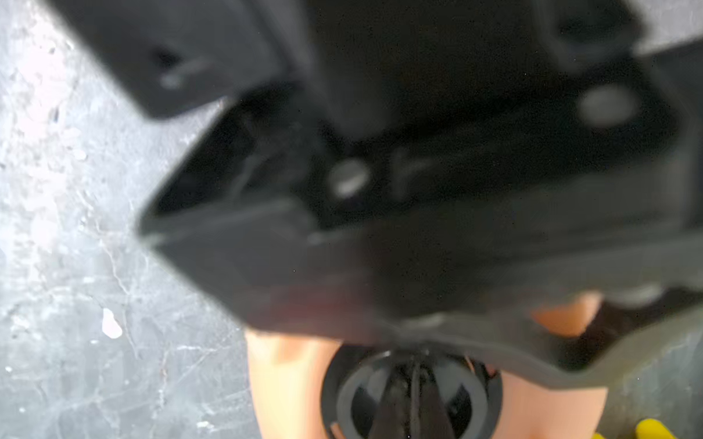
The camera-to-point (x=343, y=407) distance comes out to 10 centimetres.
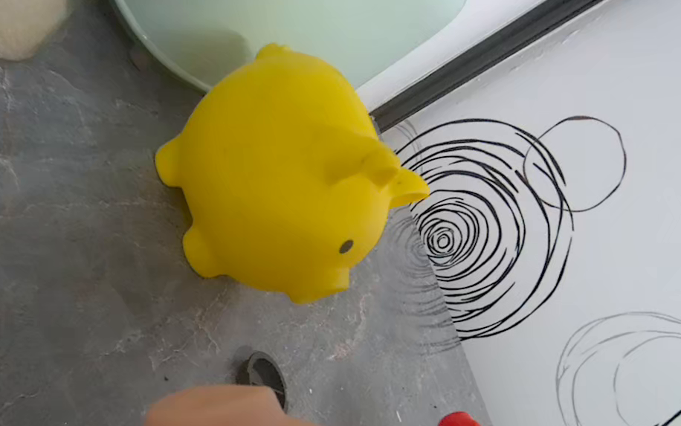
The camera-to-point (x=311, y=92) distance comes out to 24 centimetres.
